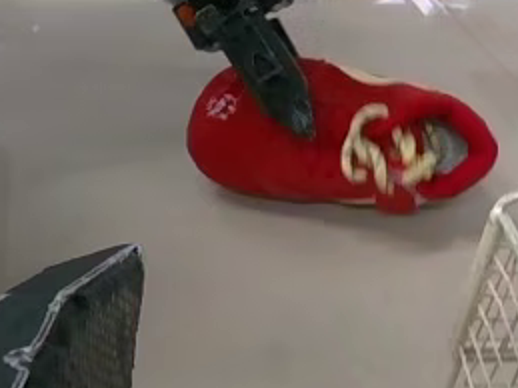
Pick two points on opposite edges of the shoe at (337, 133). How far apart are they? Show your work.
Actual size ≈ 16.2 cm
Edge pixels: (191, 117), (497, 152)
Size in pixels = √((497 - 191)² + (152 - 117)²) = 308 px
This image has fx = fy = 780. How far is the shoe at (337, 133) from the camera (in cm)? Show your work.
Depth = focal length × actual size / size in pixels = 780 × 16.2 / 308 = 41.0 cm
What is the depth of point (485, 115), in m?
0.516
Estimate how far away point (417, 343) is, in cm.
35.2
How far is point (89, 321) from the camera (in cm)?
8.3
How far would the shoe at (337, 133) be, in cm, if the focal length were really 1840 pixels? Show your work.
Depth = focal length × actual size / size in pixels = 1840 × 16.2 / 308 = 96.8 cm
